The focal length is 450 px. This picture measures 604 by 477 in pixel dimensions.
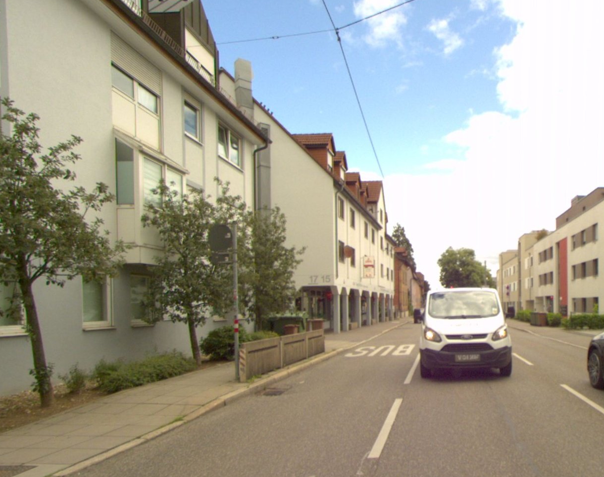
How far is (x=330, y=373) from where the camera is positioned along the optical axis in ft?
39.3

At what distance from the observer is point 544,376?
29.1 feet

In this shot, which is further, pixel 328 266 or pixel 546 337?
pixel 328 266

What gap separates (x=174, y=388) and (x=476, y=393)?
20.1 ft

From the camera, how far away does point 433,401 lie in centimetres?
731

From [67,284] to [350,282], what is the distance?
2287 centimetres

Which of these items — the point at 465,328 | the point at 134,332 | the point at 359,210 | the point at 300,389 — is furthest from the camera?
the point at 359,210

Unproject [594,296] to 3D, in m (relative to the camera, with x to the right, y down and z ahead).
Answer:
(22.91, 4.13, 30.67)

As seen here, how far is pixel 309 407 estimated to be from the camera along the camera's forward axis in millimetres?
7855

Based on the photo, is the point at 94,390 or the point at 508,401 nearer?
the point at 508,401

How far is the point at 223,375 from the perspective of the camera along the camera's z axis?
11.5 meters

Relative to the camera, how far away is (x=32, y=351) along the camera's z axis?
8.55 m

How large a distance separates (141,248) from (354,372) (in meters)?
5.91

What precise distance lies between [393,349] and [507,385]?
31.2ft

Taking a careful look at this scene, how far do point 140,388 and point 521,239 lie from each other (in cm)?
6506

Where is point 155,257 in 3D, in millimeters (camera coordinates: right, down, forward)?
(-3351, 576, 12942)

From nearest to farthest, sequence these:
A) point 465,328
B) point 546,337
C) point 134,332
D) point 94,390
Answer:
1. point 465,328
2. point 94,390
3. point 134,332
4. point 546,337

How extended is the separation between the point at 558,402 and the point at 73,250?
8.11 m

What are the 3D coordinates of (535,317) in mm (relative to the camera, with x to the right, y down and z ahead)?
(16973, 5469, 29461)

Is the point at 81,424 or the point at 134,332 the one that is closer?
the point at 81,424

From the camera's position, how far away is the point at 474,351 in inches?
339

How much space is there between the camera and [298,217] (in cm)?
2850

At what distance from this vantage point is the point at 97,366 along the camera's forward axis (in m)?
11.6
